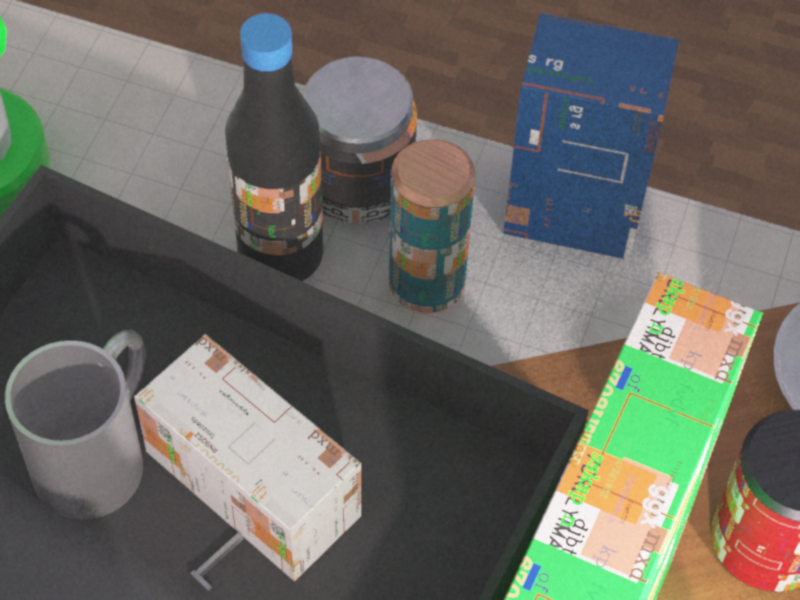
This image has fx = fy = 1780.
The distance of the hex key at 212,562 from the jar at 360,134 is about 296 millimetres.
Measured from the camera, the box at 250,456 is 1068 millimetres away.
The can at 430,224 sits 1122 millimetres from the camera.
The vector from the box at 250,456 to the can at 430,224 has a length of 187 millimetres.
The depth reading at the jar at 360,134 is 1177 millimetres.
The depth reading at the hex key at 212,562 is 1107 millimetres.
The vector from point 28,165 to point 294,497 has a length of 339 millimetres.
